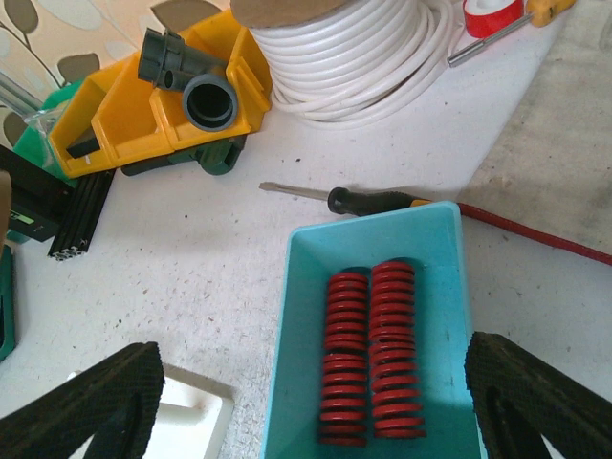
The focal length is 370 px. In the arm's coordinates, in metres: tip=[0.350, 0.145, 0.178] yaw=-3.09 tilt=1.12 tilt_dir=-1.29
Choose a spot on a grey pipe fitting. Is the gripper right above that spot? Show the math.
Grey pipe fitting: pixel (197, 90)
Where the gripper would land: (431, 425)
Error right in the picture ≈ -0.163 m
Error up in the picture ≈ 0.309 m
Picture right, in the arm's axes = (cos(yaw), sin(yaw)) = (cos(-3.09), sin(-3.09)) = (-0.999, -0.052)
Picture up, in the arm's axes = (-sin(yaw), cos(yaw)) = (0.052, -0.999)
Move = error right · picture right + error up · picture up = -0.163 · (-0.999, -0.052) + 0.309 · (0.052, -0.999) = (0.179, -0.300) m
New position = tip + move = (0.350, 0.145) + (0.179, -0.300) = (0.529, -0.155) m
Length of the move = √(0.179² + (-0.300)²) = 0.349 m
Lined up (within 0.02 m)? 0.349 ≥ 0.02, so no
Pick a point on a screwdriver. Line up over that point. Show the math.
Screwdriver: pixel (372, 199)
Where the gripper would land: (431, 425)
Error right in the picture ≈ -0.012 m
Error up in the picture ≈ 0.158 m
Picture right, in the arm's axes = (cos(yaw), sin(yaw)) = (cos(-3.09), sin(-3.09)) = (-0.999, -0.052)
Picture up, in the arm's axes = (-sin(yaw), cos(yaw)) = (0.052, -0.999)
Move = error right · picture right + error up · picture up = -0.012 · (-0.999, -0.052) + 0.158 · (0.052, -0.999) = (0.020, -0.157) m
New position = tip + move = (0.350, 0.145) + (0.020, -0.157) = (0.370, -0.012) m
Length of the move = √(0.020² + (-0.157)²) = 0.158 m
Lined up to begin with (within 0.02 m)? 0.158 ≥ 0.02, so no
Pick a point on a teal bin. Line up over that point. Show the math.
Teal bin: pixel (449, 288)
Where the gripper would land: (431, 425)
Error right in the picture ≈ 0.028 m
Error up in the picture ≈ 0.083 m
Picture right, in the arm's axes = (cos(yaw), sin(yaw)) = (cos(-3.09), sin(-3.09)) = (-0.999, -0.052)
Picture up, in the arm's axes = (-sin(yaw), cos(yaw)) = (0.052, -0.999)
Move = error right · picture right + error up · picture up = 0.028 · (-0.999, -0.052) + 0.083 · (0.052, -0.999) = (-0.024, -0.084) m
New position = tip + move = (0.350, 0.145) + (-0.024, -0.084) = (0.326, 0.061) m
Length of the move = √((-0.024)² + (-0.084)²) = 0.087 m
Lined up to begin with (within 0.02 m)? 0.087 ≥ 0.02, so no
